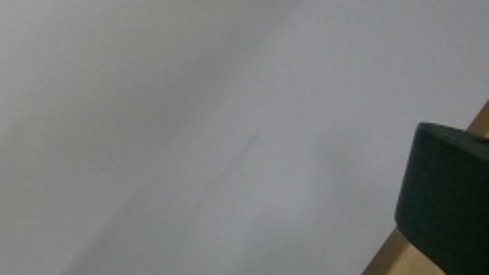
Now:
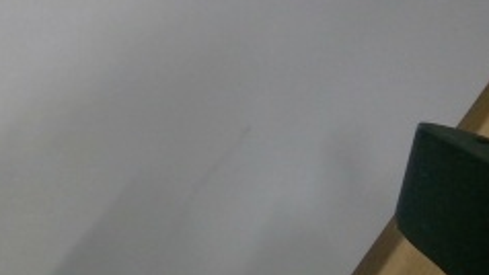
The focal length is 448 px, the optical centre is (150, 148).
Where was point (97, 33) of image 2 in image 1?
[106, 41]
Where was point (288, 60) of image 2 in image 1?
[294, 71]
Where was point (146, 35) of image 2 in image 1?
[155, 44]
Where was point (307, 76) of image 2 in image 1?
[312, 87]
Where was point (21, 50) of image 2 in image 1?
[31, 56]
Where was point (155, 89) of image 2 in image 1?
[163, 96]
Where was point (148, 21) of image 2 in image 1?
[157, 30]
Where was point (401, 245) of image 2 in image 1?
[405, 253]
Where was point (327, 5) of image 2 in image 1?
[333, 17]
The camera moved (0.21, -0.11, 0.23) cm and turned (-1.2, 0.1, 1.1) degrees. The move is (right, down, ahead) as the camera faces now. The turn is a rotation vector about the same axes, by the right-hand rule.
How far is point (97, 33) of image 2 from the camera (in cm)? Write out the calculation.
In image 1: (106, 41)
Lens distortion: small
Corrected for the turn = (106, 41) rotated by (1.2, -0.1, -1.1) degrees = (103, 32)
Disparity in x = 103 - 97 = 6 px, too small to triangulate
Depth ≈ 16.4 cm
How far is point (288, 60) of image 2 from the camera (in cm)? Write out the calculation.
In image 1: (294, 71)
Lens distortion: small
Corrected for the turn = (294, 71) rotated by (1.2, -0.1, -1.1) degrees = (292, 59)
Disparity in x = 292 - 288 = 4 px, too small to triangulate
Depth ≈ 14.4 cm
